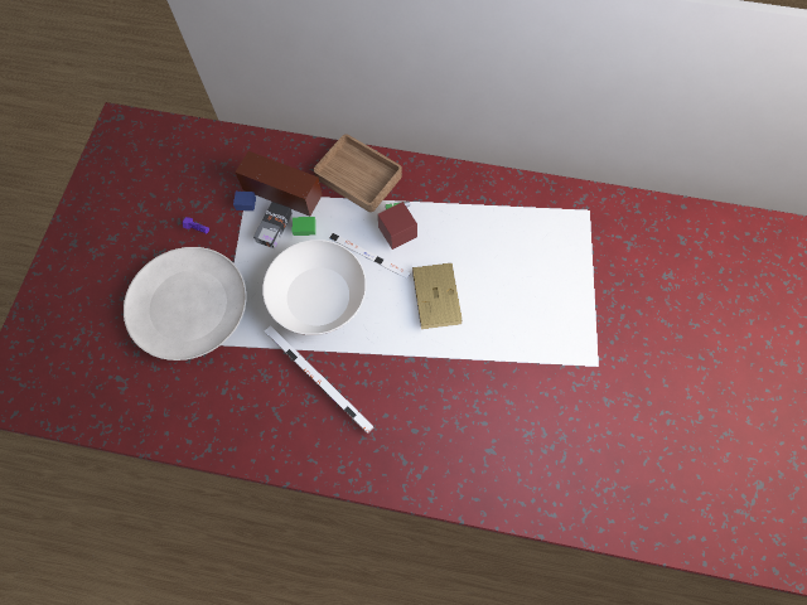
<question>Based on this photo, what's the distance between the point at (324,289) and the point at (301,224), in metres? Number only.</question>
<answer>0.127</answer>
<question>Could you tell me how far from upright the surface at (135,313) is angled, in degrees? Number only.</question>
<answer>68</answer>
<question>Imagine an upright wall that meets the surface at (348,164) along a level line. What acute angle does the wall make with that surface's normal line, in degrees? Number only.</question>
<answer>0</answer>
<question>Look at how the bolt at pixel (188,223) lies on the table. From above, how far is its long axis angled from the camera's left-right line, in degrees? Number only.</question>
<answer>23</answer>
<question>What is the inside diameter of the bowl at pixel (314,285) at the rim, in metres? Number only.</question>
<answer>0.166</answer>
